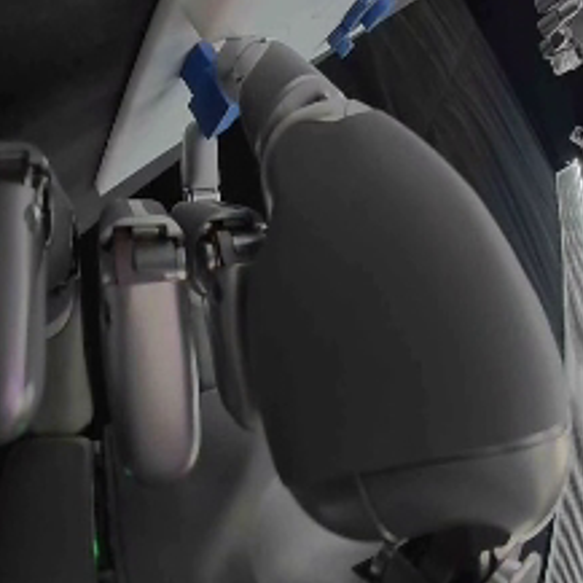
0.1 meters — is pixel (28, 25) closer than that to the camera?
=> Yes.
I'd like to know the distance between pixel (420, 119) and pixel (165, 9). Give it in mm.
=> 1294 millimeters.
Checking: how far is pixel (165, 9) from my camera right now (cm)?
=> 8.7 centimeters.
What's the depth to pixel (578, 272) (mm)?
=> 1902 millimeters.
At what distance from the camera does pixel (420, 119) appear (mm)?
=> 1198 millimeters.
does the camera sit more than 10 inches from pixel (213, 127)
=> No.
